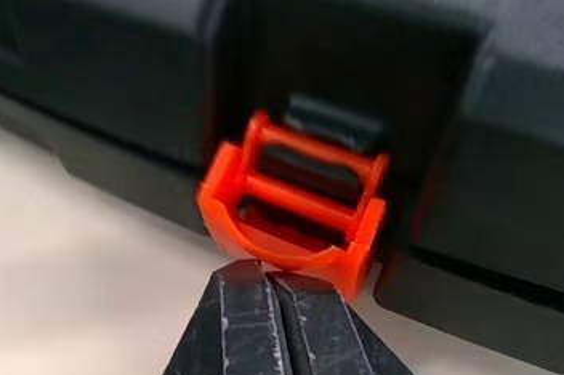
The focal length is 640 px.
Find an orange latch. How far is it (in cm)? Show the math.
Location: (234, 181)
Edges: (209, 172), (377, 229)
Apparent size = √((377 - 209)² + (229 - 172)²) = 177 px
Actual size ≈ 2.8 cm
Distance from the camera = focal length · actual size / apparent size = 640 · 2.8 / 177 = 10.1 cm
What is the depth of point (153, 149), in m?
0.12
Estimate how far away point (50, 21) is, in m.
0.10
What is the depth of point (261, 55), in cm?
9.8
